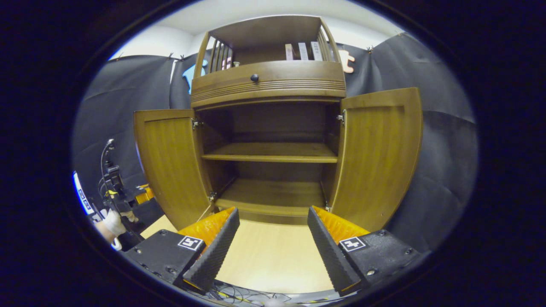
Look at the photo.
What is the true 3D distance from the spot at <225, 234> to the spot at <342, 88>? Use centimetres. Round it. Straight line: 48 centimetres.
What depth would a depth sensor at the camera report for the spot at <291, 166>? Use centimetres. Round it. Roughly 87 centimetres from the viewpoint.
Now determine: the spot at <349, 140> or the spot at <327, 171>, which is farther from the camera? I think the spot at <327, 171>.
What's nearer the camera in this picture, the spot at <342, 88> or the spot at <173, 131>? That would be the spot at <342, 88>.
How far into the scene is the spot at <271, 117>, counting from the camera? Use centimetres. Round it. 79 centimetres, roughly.
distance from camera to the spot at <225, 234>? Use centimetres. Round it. 10 centimetres, roughly.
